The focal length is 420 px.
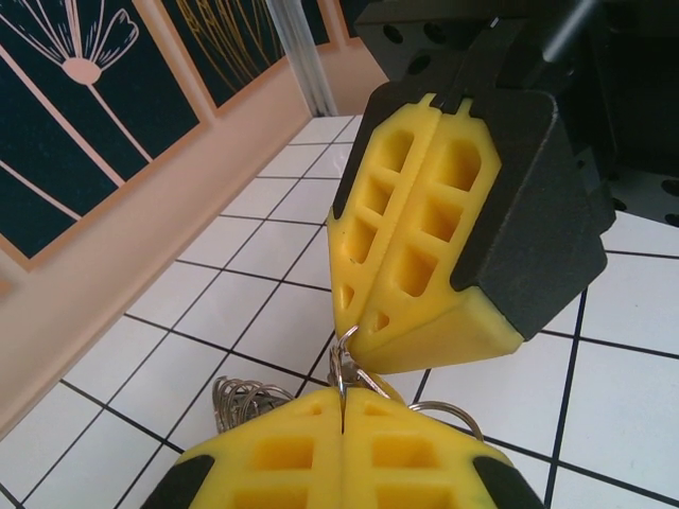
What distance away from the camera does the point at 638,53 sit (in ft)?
0.273

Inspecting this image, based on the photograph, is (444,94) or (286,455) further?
(444,94)

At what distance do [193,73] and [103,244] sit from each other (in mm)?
289

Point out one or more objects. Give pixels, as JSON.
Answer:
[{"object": "thin split ring", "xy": [336, 374]}]

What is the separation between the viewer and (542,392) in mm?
301

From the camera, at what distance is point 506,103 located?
0.264 ft

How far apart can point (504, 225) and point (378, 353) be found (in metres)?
0.043

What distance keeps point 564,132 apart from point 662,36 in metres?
0.027

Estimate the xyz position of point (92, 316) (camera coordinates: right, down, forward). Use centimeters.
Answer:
(-32.0, 7.8, 54.4)

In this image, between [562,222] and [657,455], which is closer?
[562,222]

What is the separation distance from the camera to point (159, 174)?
1.984 ft

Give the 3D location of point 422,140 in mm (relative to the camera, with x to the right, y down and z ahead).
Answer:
(19, -26, 95)

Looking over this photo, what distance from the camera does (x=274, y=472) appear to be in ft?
0.197

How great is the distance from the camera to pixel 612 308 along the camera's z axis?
331mm

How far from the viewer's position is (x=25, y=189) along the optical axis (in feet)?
1.546

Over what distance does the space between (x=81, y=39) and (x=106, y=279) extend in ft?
0.976

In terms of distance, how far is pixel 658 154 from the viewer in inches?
3.88
